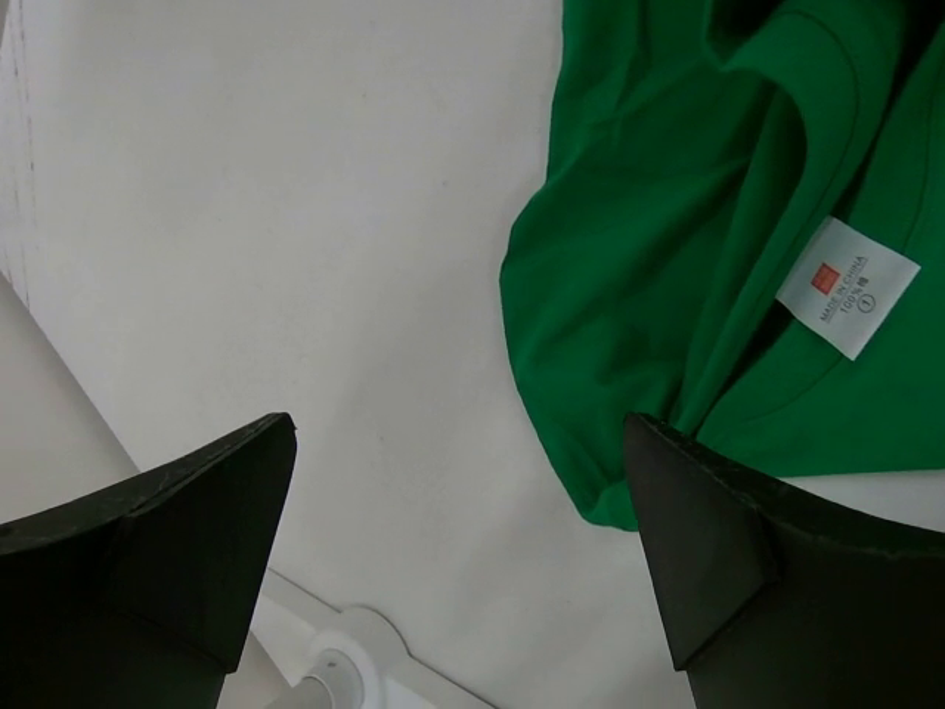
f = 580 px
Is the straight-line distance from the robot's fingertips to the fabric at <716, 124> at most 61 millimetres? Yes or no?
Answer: no
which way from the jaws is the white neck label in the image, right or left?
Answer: right
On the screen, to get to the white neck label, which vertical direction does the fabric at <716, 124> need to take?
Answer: down
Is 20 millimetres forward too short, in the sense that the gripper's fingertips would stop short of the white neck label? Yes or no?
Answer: yes
